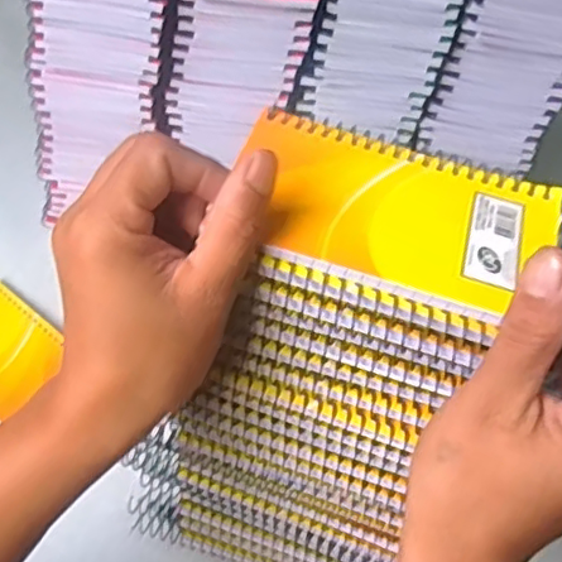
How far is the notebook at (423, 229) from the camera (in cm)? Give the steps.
Opposite edges: (243, 150), (559, 236)
Actual span: about 13.1 cm
Span in the image = sqrt((559 - 243)^2 + (236 - 150)^2) = 327 px
Focal length: about 720 px
Distance = focal length * actual span / span in the image = 720 * 13.1 / 327 = 28.8 cm
